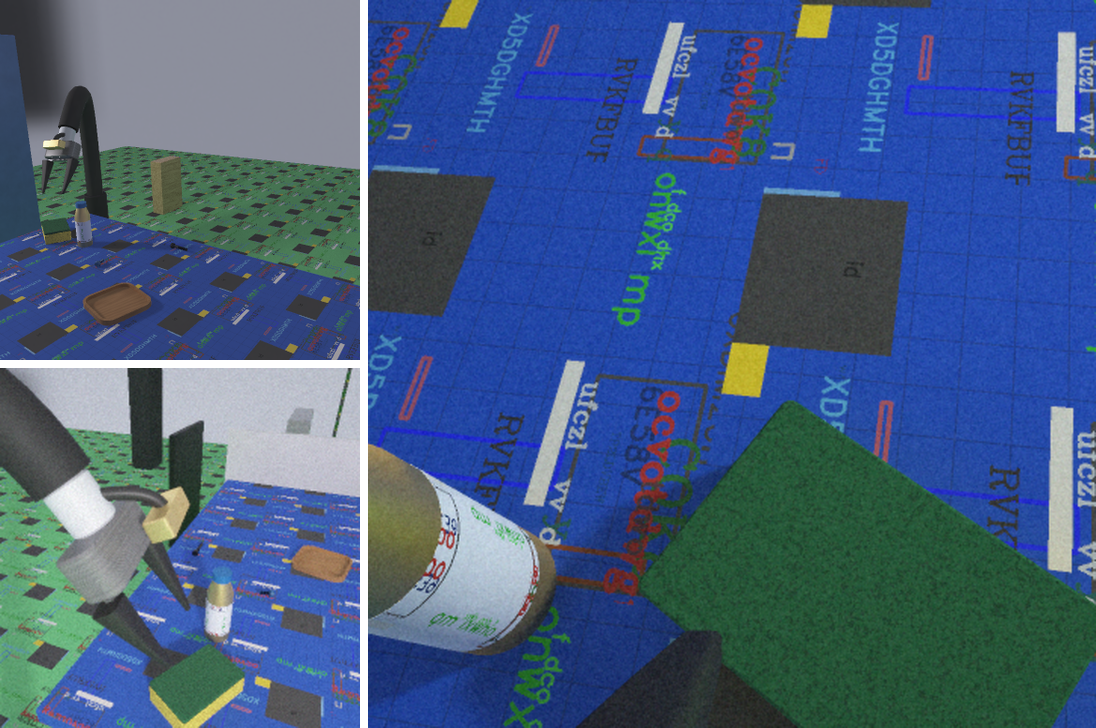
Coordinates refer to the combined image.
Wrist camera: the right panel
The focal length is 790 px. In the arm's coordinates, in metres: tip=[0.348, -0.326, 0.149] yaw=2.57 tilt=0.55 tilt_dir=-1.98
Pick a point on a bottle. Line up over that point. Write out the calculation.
Bottle: at (426, 559)
Where the gripper would land: (941, 685)
Gap right in the image ≈ -0.126 m
Gap up in the image ≈ 0.027 m
Image right, in the arm's axes = (cos(yaw), sin(yaw)) = (cos(2.57), sin(2.57)) = (-0.841, 0.541)
Image up, in the arm's axes = (-sin(yaw), cos(yaw)) = (-0.541, -0.841)
Move = gap right * image right + gap up * image up = -0.126 * (-0.841, 0.541) + 0.027 * (-0.541, -0.841) = (0.091, -0.091) m
New position = tip + move = (0.348, -0.326) + (0.091, -0.091) = (0.439, -0.417) m
Length of the move = sqrt(0.091^2 + (-0.091)^2) = 0.129 m
Lined up already (within 0.02 m)? 0.129 >= 0.02, so no
